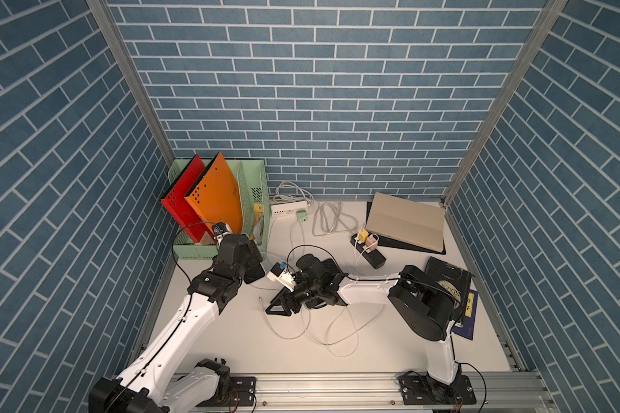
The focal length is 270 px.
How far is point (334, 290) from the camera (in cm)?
68.5
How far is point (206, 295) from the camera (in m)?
0.53
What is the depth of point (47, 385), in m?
0.58
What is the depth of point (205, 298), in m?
0.52
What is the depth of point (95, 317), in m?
0.71
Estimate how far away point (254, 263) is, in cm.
72.7
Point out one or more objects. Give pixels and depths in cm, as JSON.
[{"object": "red file folder", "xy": [174, 202], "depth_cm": 84.3}, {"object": "white coiled power cord", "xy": [326, 216], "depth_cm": 117.9}, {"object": "yellow USB charger", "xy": [362, 234], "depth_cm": 102.4}, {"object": "pink USB charger", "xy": [371, 242], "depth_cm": 100.0}, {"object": "white power strip", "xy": [286, 209], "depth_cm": 114.9}]
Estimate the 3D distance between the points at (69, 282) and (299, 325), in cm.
60.6
